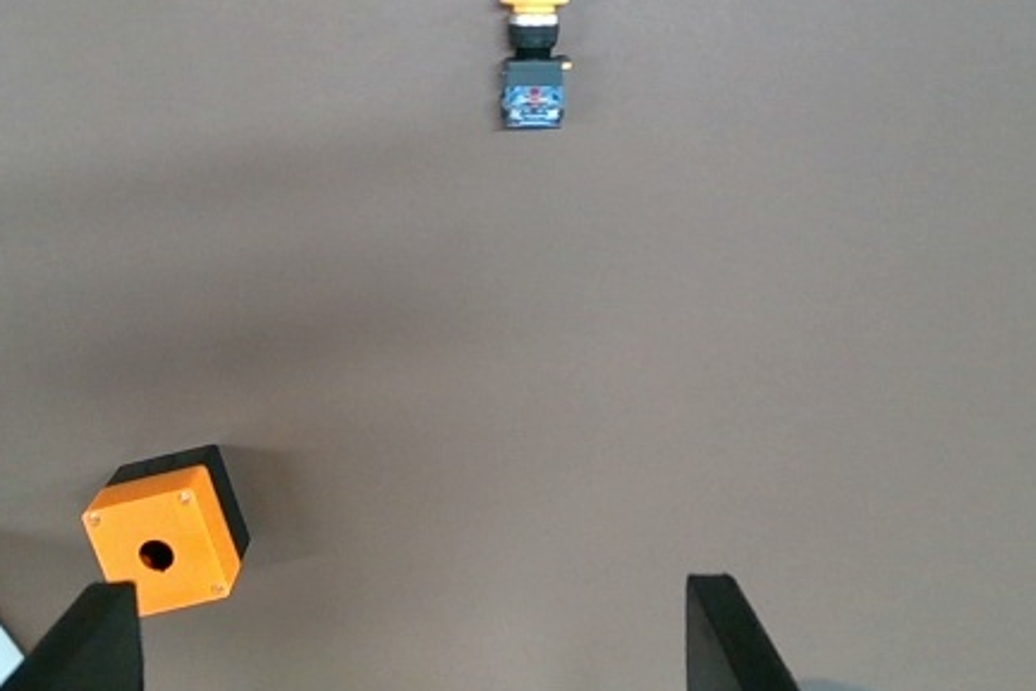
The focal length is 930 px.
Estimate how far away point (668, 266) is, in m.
0.589
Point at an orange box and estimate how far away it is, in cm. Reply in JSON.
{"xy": [168, 534], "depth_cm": 56.3}
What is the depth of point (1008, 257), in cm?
58.9
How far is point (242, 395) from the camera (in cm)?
60.8
